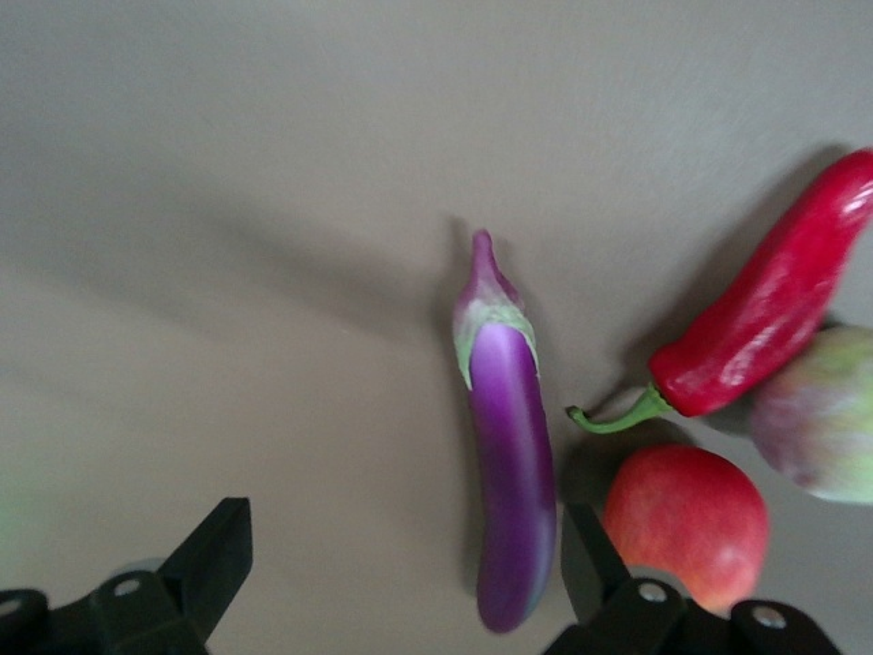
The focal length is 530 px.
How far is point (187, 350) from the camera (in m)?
0.29
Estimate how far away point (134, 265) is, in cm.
26.9
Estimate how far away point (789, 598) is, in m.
0.33
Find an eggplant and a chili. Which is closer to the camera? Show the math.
Eggplant: pixel (512, 463), depth ≈ 26.2 cm
Chili: pixel (765, 319), depth ≈ 22.2 cm
Comparison: 22.2 < 26.2
Closer to the camera: chili
